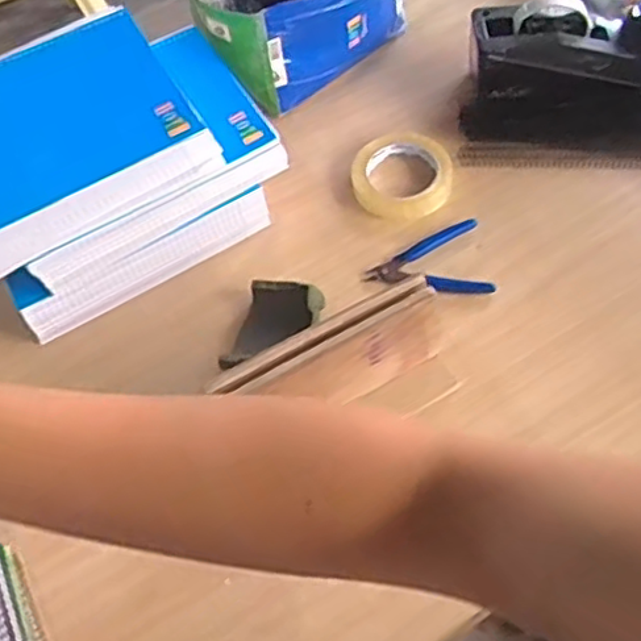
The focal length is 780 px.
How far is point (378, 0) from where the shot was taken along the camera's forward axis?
87.8cm

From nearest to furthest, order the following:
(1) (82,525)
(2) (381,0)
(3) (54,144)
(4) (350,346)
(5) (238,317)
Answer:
(1) (82,525), (4) (350,346), (3) (54,144), (5) (238,317), (2) (381,0)

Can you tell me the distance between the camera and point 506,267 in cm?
77.9

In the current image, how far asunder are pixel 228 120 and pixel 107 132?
120 mm

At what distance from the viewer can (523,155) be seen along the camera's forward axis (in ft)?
2.806

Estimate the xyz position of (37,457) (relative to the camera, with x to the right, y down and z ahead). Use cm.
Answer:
(-10.2, 4.8, 30.5)

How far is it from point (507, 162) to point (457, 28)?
220 mm

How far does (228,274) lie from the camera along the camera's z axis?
0.817 metres

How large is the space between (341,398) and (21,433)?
37.2cm

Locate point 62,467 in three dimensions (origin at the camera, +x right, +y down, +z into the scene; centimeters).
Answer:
(-9.3, 5.2, 30.6)

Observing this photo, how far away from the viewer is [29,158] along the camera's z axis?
2.307 ft

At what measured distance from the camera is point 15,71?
2.466 feet

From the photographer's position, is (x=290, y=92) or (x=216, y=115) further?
(x=290, y=92)

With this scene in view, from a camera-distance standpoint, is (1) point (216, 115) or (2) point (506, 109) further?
(2) point (506, 109)

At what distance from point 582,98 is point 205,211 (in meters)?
0.450

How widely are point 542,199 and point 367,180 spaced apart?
0.189 m

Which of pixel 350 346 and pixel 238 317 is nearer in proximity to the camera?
pixel 350 346

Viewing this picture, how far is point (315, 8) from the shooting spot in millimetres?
816

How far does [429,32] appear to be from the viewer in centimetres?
97.0

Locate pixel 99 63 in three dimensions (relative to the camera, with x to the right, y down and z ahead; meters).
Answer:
(-0.210, -0.245, 0.742)

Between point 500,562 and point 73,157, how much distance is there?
0.553 metres

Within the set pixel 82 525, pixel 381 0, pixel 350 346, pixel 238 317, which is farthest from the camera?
pixel 381 0

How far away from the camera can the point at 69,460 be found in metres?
0.305
